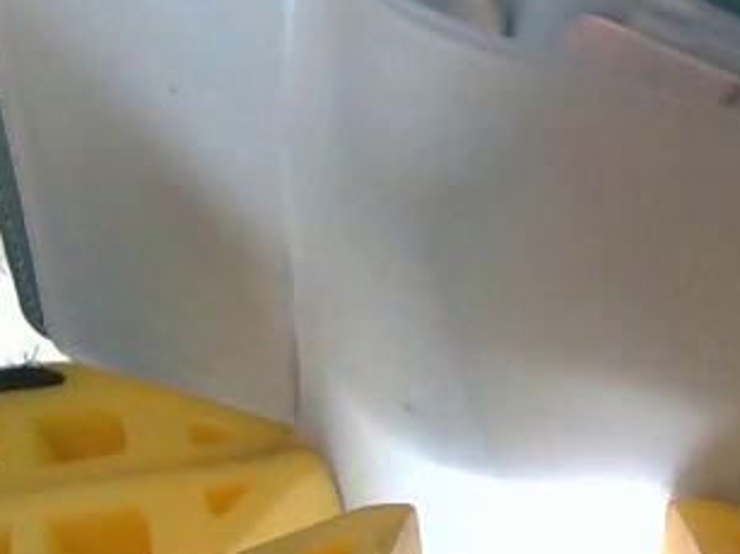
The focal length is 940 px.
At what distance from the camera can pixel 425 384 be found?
0.108 metres

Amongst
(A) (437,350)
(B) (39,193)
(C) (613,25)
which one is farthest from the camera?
(B) (39,193)

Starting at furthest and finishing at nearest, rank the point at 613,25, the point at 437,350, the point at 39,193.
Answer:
the point at 39,193, the point at 437,350, the point at 613,25

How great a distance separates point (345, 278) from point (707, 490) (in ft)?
0.147

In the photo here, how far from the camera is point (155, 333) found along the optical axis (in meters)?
0.151

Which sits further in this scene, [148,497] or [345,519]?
[148,497]

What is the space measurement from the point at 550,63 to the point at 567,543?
6.5 cm

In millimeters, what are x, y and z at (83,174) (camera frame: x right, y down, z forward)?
(-38, -14, 133)

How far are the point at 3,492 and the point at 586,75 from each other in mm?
80

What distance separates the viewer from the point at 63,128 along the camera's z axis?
5.10 inches

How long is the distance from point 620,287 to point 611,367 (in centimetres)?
1.0

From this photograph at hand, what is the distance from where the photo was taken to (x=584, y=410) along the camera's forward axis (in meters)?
0.097

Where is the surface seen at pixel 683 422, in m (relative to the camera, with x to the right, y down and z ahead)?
(0.030, 0.014, 0.090)

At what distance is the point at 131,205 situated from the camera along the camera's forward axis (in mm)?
131

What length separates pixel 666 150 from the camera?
74 millimetres

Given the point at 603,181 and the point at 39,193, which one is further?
the point at 39,193

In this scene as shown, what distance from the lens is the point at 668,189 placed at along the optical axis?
0.075 m

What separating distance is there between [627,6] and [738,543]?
0.150 ft

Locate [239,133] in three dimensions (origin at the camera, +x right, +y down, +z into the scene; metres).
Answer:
(-0.014, -0.016, 0.108)

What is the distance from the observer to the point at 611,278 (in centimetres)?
8.4

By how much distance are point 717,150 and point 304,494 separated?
0.071m

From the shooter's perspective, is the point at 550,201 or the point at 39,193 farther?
the point at 39,193

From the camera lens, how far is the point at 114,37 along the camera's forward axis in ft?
0.366
